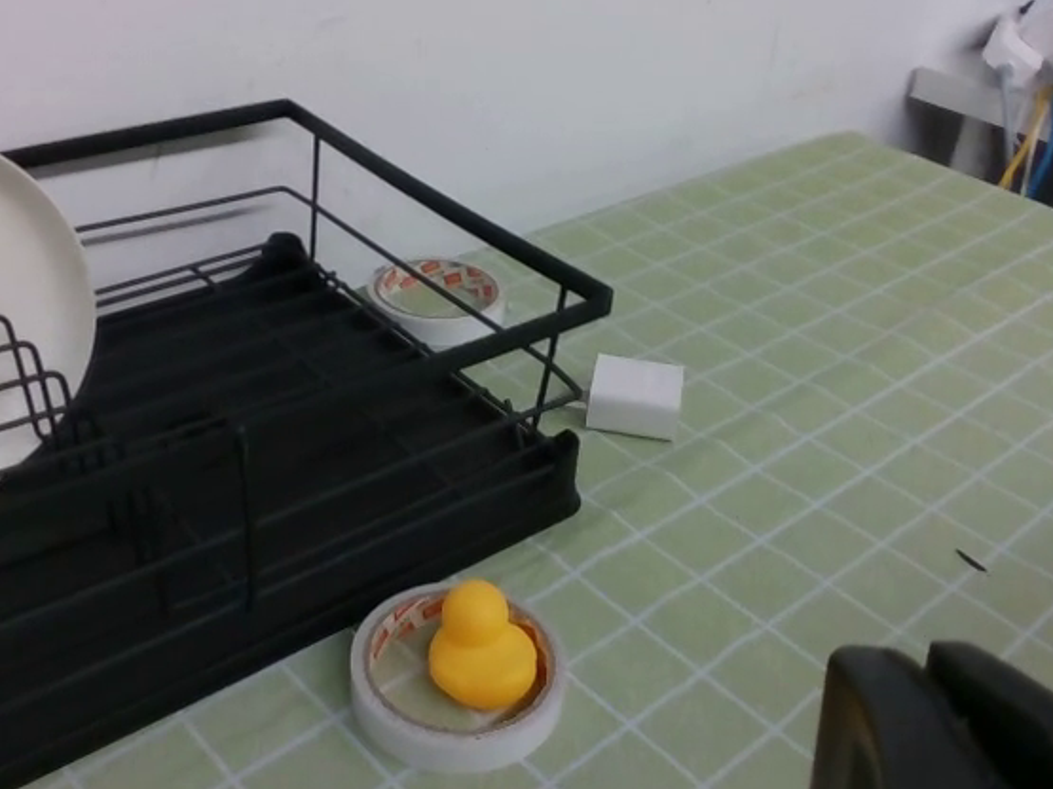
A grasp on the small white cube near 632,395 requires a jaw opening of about 51mm.
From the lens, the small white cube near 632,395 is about 658mm away.
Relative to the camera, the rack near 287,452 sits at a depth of 609mm.
